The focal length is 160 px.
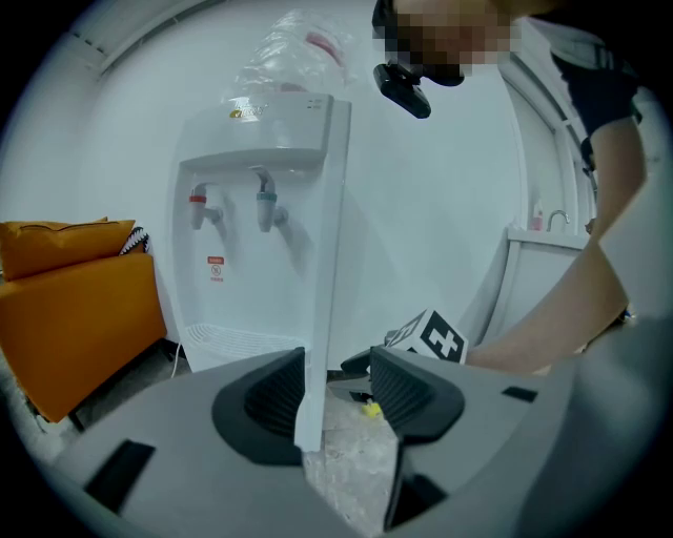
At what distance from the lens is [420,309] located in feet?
1.905

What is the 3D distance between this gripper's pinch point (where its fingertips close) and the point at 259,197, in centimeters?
18.2

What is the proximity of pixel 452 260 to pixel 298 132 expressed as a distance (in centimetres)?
64.9

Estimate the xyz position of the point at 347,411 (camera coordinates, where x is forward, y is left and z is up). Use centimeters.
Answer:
(49.8, -3.9, -55.5)

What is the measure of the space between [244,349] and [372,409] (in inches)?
21.07

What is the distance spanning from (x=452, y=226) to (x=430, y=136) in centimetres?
35.8

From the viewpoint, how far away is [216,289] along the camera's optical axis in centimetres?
23.9

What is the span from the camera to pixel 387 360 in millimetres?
90

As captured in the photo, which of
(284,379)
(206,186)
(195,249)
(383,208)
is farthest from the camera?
(383,208)

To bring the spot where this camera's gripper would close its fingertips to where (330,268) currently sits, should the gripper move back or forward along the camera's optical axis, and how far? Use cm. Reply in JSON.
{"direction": "forward", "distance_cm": 10.0}

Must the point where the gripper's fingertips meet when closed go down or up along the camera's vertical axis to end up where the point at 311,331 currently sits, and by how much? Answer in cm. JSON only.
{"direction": "down", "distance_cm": 4.3}

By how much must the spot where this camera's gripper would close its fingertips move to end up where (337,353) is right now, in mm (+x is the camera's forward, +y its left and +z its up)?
(487, 10, -286)

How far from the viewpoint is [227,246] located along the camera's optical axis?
22.8 centimetres

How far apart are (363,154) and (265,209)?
442 millimetres

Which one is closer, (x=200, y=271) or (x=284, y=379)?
(x=284, y=379)

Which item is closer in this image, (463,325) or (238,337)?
(238,337)

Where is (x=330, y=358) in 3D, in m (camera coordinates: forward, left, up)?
(0.600, 0.028, -0.367)

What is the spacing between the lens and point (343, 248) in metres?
0.509

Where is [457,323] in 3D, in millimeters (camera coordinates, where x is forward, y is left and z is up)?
(615, -561, -250)

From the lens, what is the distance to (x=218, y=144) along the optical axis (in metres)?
0.160

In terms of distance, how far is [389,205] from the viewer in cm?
48.9

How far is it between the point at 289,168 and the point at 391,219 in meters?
0.386

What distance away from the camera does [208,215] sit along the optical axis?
202 millimetres

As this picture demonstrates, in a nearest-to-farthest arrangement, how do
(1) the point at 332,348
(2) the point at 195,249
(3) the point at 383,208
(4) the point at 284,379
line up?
(4) the point at 284,379
(2) the point at 195,249
(3) the point at 383,208
(1) the point at 332,348

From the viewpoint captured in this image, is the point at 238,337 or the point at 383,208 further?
the point at 383,208

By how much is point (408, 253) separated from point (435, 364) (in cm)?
50.7

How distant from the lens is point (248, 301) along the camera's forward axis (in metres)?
0.246
